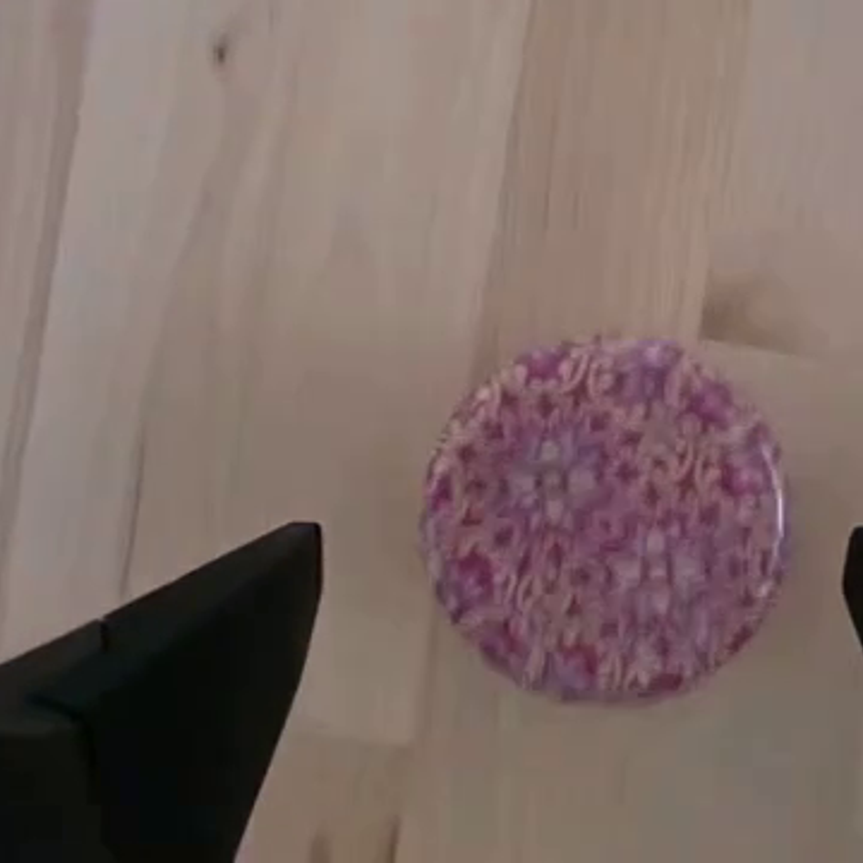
**Question:** The small round pink tin — depth?
[a] 0.213 m
[b] 0.123 m
[c] 0.636 m
[d] 0.368 m
**Answer:** [b] 0.123 m

**Question:** Would a ruler show the small round pink tin as wider than 0.04 m?
[a] No
[b] Yes
**Answer:** [b] Yes

